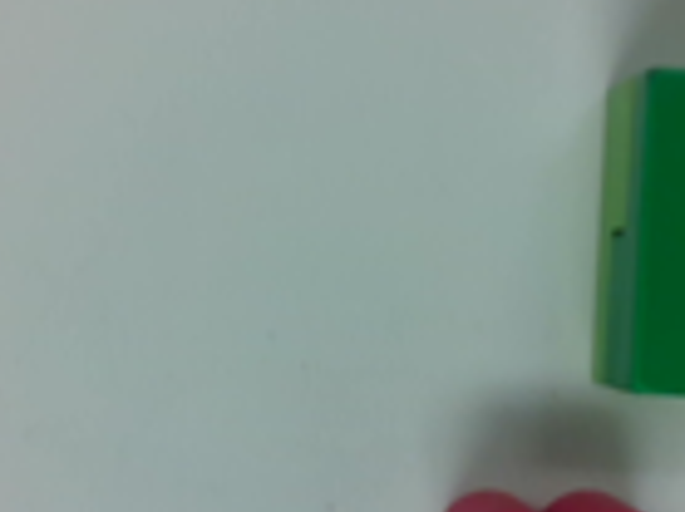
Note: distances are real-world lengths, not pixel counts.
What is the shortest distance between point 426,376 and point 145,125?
7.5 centimetres

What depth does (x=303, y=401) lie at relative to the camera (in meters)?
0.30

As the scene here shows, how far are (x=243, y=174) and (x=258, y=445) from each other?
0.05 m

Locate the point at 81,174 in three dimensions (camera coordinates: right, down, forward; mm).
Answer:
(-51, -16, 297)

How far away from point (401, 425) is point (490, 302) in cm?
3.0

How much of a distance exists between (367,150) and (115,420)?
73 mm

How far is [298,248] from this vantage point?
300 millimetres

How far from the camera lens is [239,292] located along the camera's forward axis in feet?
0.98

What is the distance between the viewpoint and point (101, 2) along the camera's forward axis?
29.7 cm

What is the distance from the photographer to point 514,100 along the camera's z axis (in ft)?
0.99

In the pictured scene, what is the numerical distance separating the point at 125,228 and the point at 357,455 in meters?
0.06

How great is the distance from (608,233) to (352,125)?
0.06 m

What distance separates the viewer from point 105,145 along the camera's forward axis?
0.975ft

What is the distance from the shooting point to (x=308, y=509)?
11.80 inches

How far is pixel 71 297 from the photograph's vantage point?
0.973 feet

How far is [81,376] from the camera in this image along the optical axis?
297 mm

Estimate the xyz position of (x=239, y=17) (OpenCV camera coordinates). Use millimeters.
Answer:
(-20, -47, 299)

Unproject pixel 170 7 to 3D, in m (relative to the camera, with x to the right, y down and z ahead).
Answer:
(-0.034, -0.049, 0.298)
